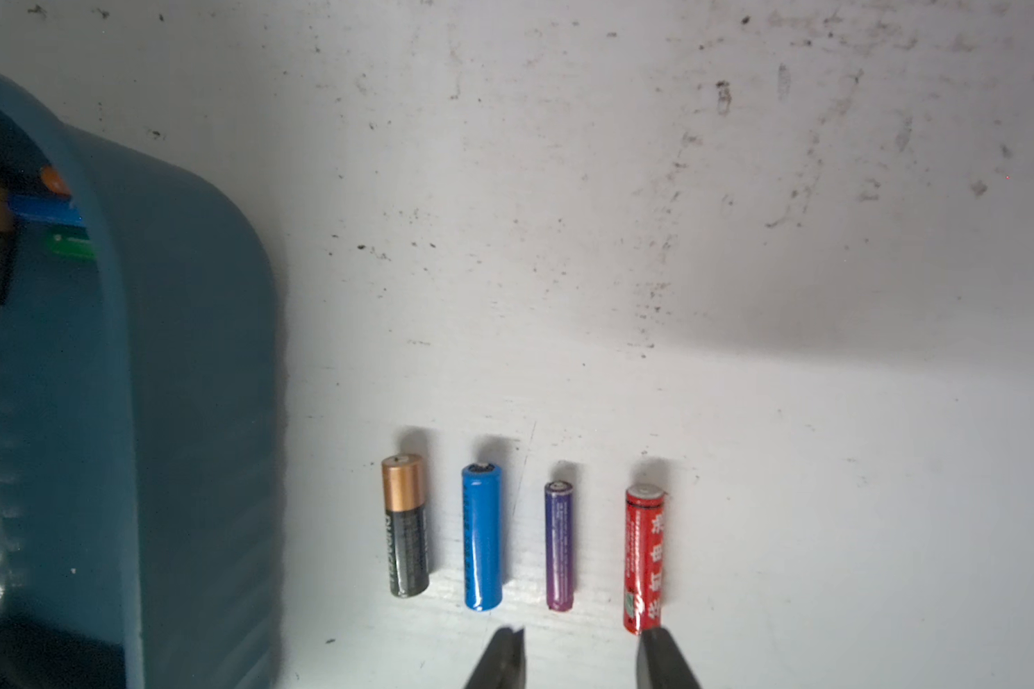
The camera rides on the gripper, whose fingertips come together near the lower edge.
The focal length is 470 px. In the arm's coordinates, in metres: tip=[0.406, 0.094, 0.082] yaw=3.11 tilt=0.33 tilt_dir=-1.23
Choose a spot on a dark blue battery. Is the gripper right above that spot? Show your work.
Dark blue battery: pixel (482, 527)
Spot straight below the gripper: (596, 505)
Gap right in the image ≈ -0.039 m
Gap up in the image ≈ -0.005 m
Image right, in the arm's axes = (cos(yaw), sin(yaw)) = (cos(3.11), sin(3.11)) = (-1.000, 0.032)
Image up, in the arm's axes = (-sin(yaw), cos(yaw)) = (-0.032, -1.000)
Move = gap right × image right + gap up × image up = -0.039 × (-1.000, 0.032) + (-0.005) × (-0.032, -1.000) = (0.039, 0.004) m
Goal = tip + move = (0.406, 0.094) + (0.039, 0.004) = (0.445, 0.098) m
Length of the move = √(0.039² + 0.004²) = 0.039 m
Lined up (within 0.02 m)? 0.039 ≥ 0.02, so no
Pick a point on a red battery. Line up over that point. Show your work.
Red battery: pixel (645, 499)
Spot straight below the gripper: (596, 505)
Gap right in the image ≈ 0.017 m
Gap up in the image ≈ 0.008 m
Image right, in the arm's axes = (cos(yaw), sin(yaw)) = (cos(3.11), sin(3.11)) = (-1.000, 0.032)
Image up, in the arm's axes = (-sin(yaw), cos(yaw)) = (-0.032, -1.000)
Move = gap right × image right + gap up × image up = 0.017 × (-1.000, 0.032) + 0.008 × (-0.032, -1.000) = (-0.017, -0.007) m
Goal = tip + move = (0.406, 0.094) + (-0.017, -0.007) = (0.389, 0.087) m
Length of the move = √((-0.017)² + (-0.007)²) = 0.018 m
Lined up to begin with (within 0.02 m)? 0.018 < 0.02, so yes
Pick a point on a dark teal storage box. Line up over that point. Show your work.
Dark teal storage box: pixel (89, 432)
Spot straight below the gripper: (596, 505)
Gap right in the image ≈ -0.205 m
Gap up in the image ≈ 0.018 m
Image right, in the arm's axes = (cos(yaw), sin(yaw)) = (cos(3.11), sin(3.11)) = (-1.000, 0.032)
Image up, in the arm's axes = (-sin(yaw), cos(yaw)) = (-0.032, -1.000)
Move = gap right × image right + gap up × image up = -0.205 × (-1.000, 0.032) + 0.018 × (-0.032, -1.000) = (0.204, -0.025) m
Goal = tip + move = (0.406, 0.094) + (0.204, -0.025) = (0.610, 0.069) m
Length of the move = √(0.204² + (-0.025)²) = 0.206 m
Lined up to begin with (within 0.02 m)? 0.206 ≥ 0.02, so no
